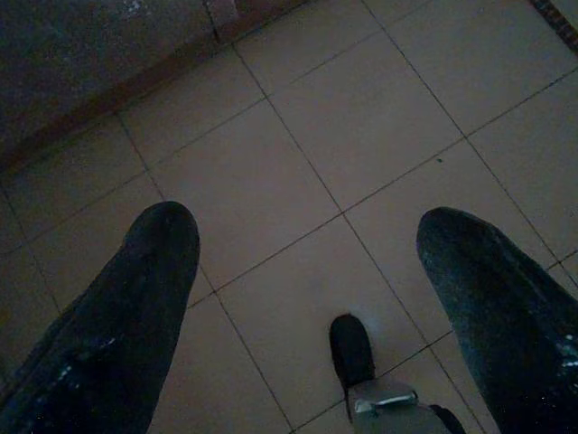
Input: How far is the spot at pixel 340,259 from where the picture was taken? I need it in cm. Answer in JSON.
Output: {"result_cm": 69.2}
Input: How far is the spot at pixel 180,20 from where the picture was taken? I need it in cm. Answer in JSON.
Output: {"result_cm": 63.0}
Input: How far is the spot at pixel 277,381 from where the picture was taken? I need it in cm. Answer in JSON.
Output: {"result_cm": 66.2}
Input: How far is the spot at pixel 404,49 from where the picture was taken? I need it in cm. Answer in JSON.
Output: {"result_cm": 75.0}
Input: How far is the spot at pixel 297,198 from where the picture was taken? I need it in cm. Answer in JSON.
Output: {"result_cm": 72.0}
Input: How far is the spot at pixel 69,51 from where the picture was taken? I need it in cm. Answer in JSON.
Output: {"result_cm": 55.1}
